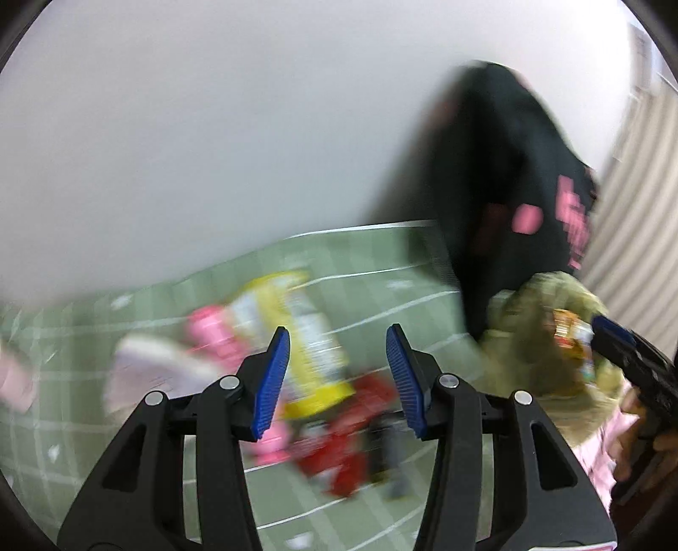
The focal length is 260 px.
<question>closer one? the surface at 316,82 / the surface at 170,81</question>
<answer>The surface at 170,81.</answer>
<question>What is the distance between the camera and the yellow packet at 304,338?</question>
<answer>Roughly 19.5 centimeters.</answer>
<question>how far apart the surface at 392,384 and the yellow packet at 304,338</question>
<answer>Roughly 9.2 centimeters.</answer>
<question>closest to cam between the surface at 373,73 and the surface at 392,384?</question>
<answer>The surface at 373,73.</answer>
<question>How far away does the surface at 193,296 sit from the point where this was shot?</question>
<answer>Roughly 22.2 centimeters.</answer>
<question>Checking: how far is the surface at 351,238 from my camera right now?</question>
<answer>Roughly 25.9 centimeters.</answer>
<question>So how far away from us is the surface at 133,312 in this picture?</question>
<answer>Roughly 19.1 centimeters.</answer>
